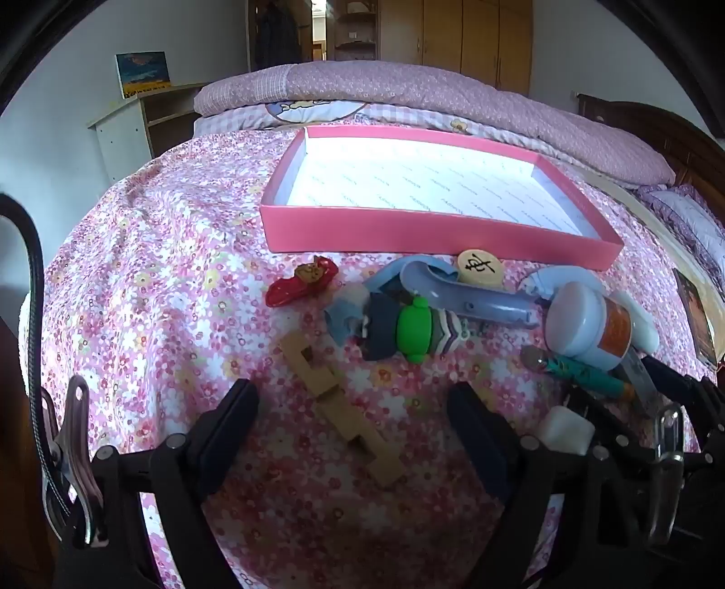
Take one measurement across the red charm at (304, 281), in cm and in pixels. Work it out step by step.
Real size ≈ 4.1 cm
Edges: (267, 305), (334, 263)
Apparent size = √((334 − 267)² + (305 − 263)²) = 79 px
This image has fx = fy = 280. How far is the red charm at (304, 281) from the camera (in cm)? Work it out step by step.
Depth = focal length × real size ÷ apparent size = 280 × 4.1 ÷ 79 = 14.5 cm
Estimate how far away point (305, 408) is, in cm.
11.0
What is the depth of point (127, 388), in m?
0.105
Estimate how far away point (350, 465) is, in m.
0.094
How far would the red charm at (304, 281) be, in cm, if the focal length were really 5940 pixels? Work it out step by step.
Depth = focal length × real size ÷ apparent size = 5940 × 4.1 ÷ 79 = 308.3 cm
